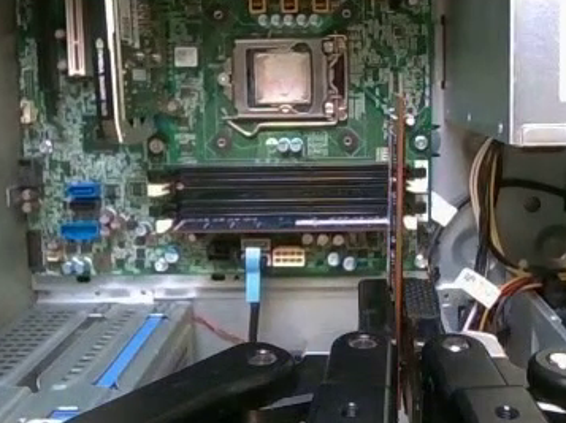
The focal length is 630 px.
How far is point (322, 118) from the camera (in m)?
0.371
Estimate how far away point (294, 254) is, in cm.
37.0
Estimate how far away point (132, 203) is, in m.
0.378
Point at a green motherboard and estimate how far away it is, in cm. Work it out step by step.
Position in the image: (262, 45)
Edge pixels: (20, 51), (432, 46)
Apparent size = sqrt((432 - 20)^2 + (51 - 46)^2) = 412 px
Physical size: about 24.4 cm
Depth = focal length * physical size / apparent size = 630 * 24.4 / 412 = 37.3 cm
